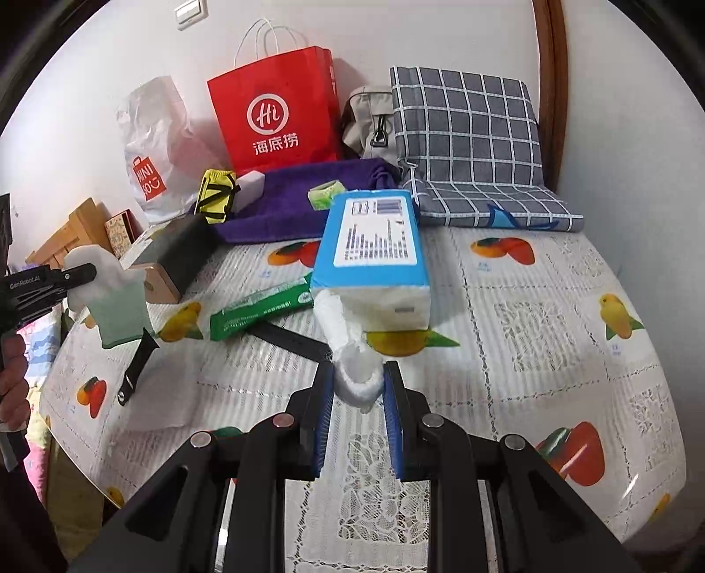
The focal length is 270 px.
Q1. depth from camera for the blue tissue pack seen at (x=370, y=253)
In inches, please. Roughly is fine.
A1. About 8 inches.

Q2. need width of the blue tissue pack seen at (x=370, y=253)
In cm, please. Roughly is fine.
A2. About 9 centimeters.

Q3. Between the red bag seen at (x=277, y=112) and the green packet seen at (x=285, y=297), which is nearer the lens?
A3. The green packet.

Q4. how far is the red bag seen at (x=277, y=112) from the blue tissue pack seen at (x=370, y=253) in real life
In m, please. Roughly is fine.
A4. About 0.39 meters.

